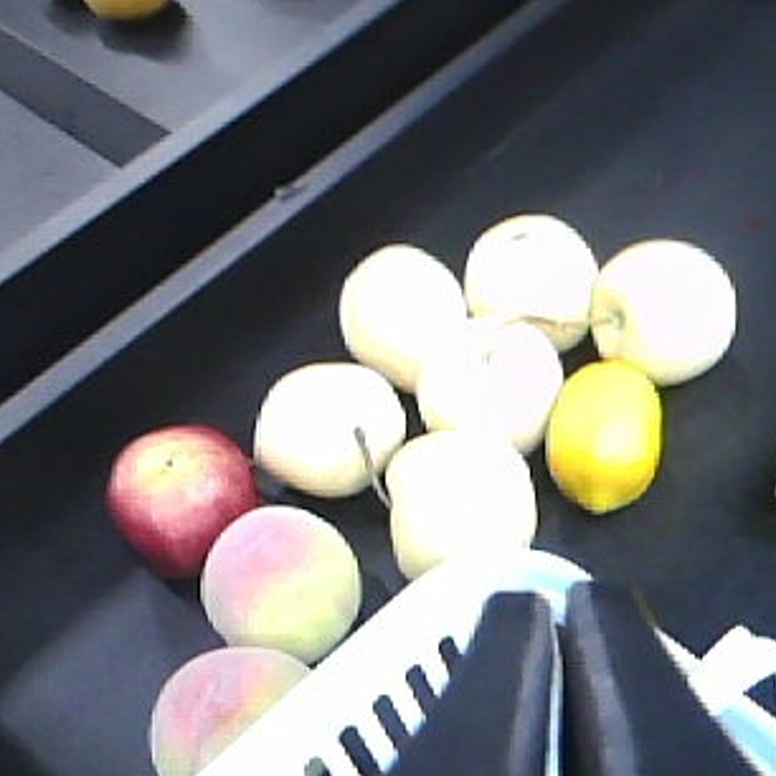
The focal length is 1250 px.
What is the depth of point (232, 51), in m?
1.054
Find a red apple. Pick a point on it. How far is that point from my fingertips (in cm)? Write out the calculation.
Where the fingertips would meet: at (561, 667), depth ≈ 12.0 cm
Red apple: at (181, 495), depth ≈ 64.8 cm
Forward = object depth - fingertip depth = 64.8 - 12.0 = 52.8 cm
Right of the fingertips ≈ -19.5 cm
Down from the fingertips ≈ 4.3 cm
Distance = √(forward² + right² + down²) = √(52.8² + (-19.5)² + 4.3²) = 56.4 cm
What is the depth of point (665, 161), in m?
0.880
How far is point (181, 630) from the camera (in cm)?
66.7
